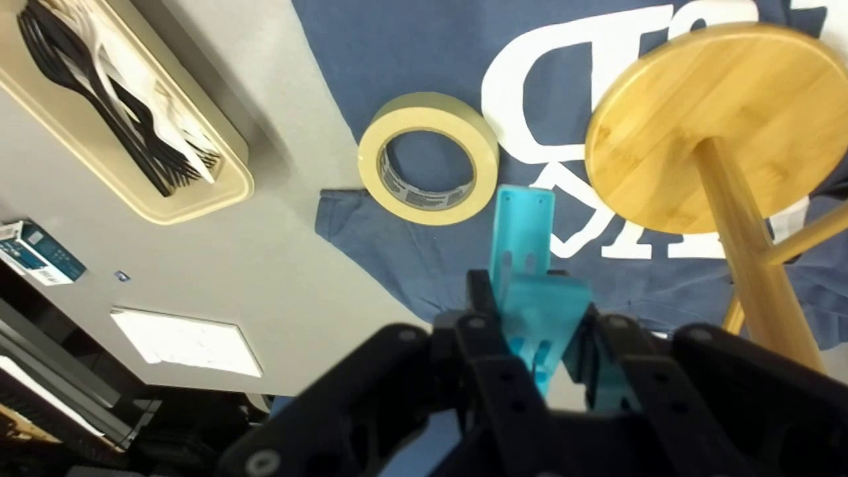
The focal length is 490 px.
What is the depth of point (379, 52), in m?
0.36
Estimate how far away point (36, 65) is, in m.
0.41
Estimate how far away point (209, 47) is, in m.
0.39
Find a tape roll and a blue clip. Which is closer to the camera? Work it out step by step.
Tape roll: pixel (419, 111), depth ≈ 35.6 cm
Blue clip: pixel (543, 300), depth ≈ 14.1 cm
Comparison: 14.1 < 35.6
Answer: blue clip
